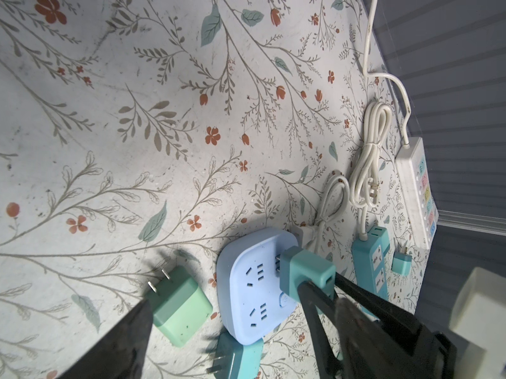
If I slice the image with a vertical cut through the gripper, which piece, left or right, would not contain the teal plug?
left
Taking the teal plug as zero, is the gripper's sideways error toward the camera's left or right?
left
